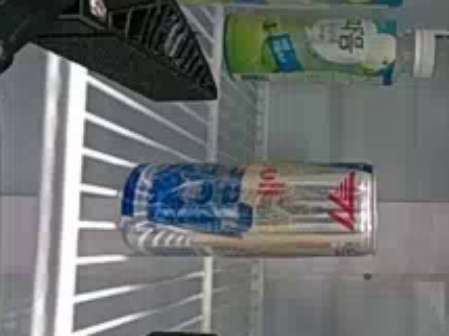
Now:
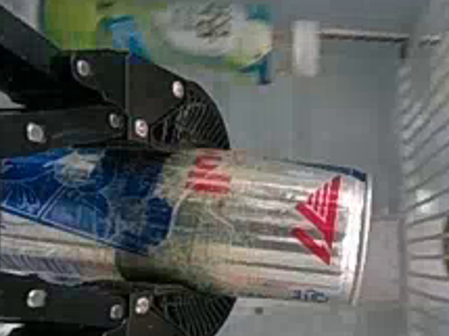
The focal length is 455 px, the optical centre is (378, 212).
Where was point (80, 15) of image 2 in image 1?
[251, 35]
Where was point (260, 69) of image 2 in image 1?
[386, 73]
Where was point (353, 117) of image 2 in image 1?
out of view
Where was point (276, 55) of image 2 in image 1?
[400, 60]
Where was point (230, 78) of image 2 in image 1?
[361, 81]
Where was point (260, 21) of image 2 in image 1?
[388, 35]
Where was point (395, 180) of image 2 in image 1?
out of view
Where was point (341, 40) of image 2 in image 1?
out of view
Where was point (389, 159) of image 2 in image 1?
out of view
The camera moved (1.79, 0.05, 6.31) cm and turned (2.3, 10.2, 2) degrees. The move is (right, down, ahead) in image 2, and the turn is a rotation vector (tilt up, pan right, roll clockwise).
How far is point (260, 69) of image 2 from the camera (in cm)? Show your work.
Same point in image 1: (386, 73)
Lens distortion: small
With the camera's turn undone = (386, 73) rotated by (-2.3, -10.2, -2) degrees = (300, 92)
Disparity in x = 300 - 260 = 40 px
Pixels from centre = 300 - 378 = -78 px
Depth = (focal length * move right - pixels from centre * move ahead) / disparity = (455 * 1.79 - (-78) * 6.31) / 40 = (814.45 - (-492.18)) / 40 = 1306.63 / 40 = 32.7 cm
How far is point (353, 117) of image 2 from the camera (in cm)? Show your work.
Same point in image 1: out of view, so can't triangulate
Depth by eye ≈ 48.3 cm
